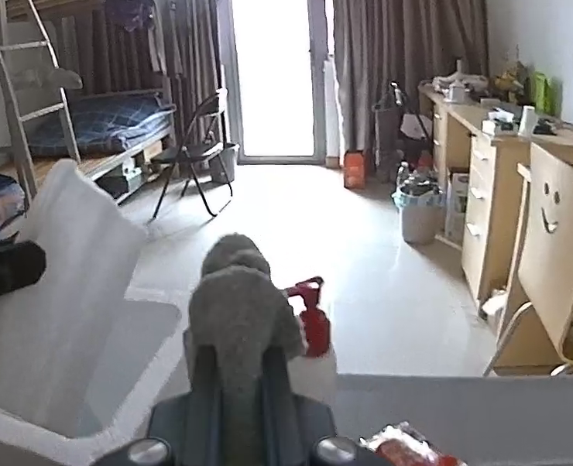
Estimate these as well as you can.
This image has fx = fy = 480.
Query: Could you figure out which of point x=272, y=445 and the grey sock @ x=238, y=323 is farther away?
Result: Farther: the grey sock @ x=238, y=323
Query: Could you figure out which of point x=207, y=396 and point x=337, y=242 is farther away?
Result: Farther: point x=337, y=242
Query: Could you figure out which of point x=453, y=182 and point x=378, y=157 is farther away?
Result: Farther: point x=378, y=157
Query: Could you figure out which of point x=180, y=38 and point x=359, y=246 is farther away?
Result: Farther: point x=180, y=38
